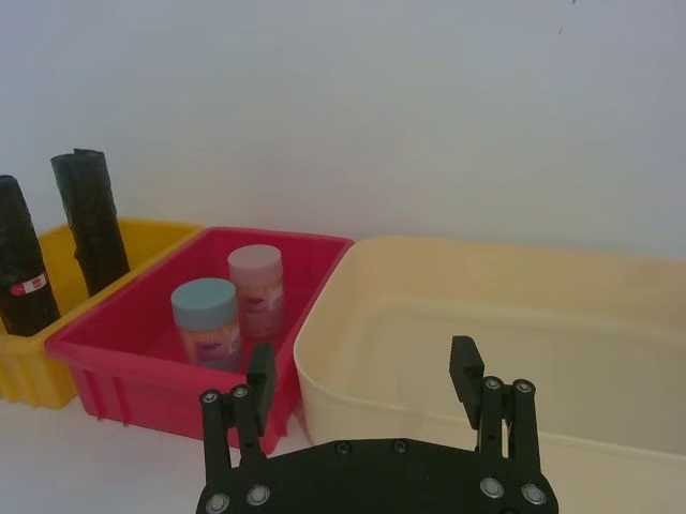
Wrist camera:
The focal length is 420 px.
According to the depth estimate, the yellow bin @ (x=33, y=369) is 31.6 centimetres from the camera.
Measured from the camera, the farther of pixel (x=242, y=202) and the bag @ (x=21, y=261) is pixel (x=242, y=202).
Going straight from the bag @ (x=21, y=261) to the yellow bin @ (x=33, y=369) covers 8.9 centimetres.
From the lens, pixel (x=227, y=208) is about 57.2 centimetres away.
